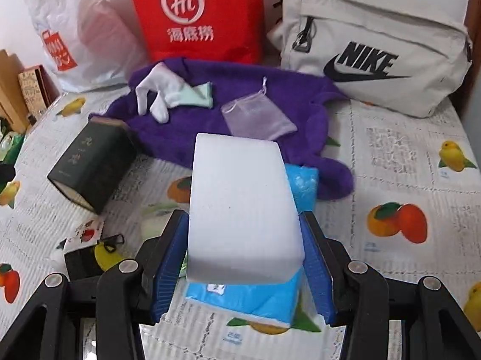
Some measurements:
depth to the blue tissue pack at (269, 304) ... 6.9in
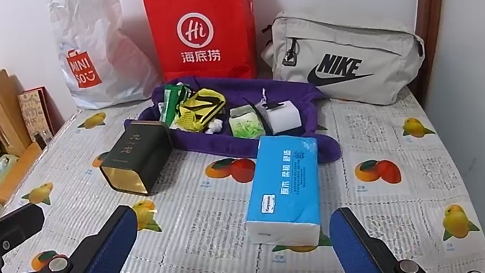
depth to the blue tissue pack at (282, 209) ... 12.0in
